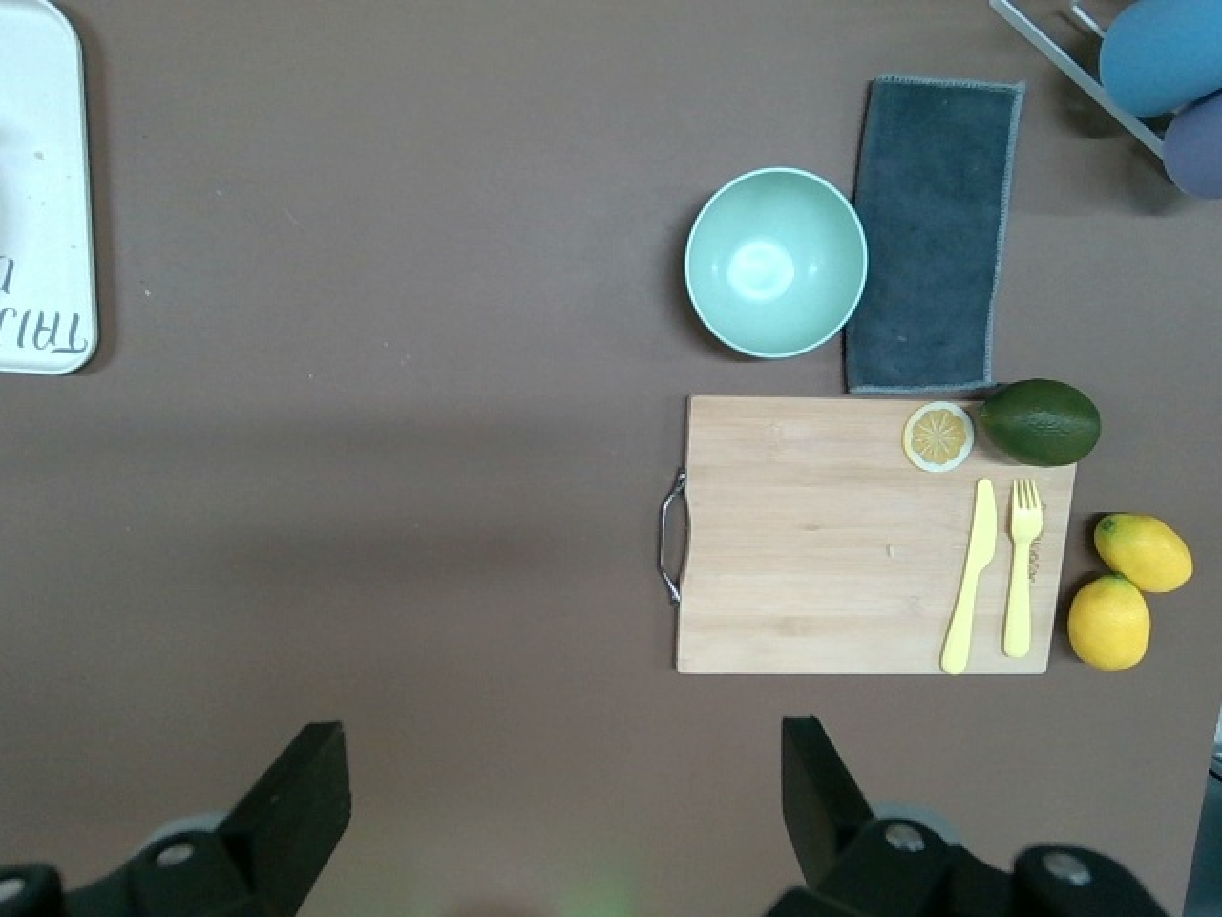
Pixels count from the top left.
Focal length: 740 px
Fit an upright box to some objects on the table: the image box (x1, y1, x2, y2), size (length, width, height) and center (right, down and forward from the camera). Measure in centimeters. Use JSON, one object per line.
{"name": "mint green bowl", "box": [685, 168, 869, 359], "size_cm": [13.2, 12.7, 4.4], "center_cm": [12.1, -14.5, 55.8]}

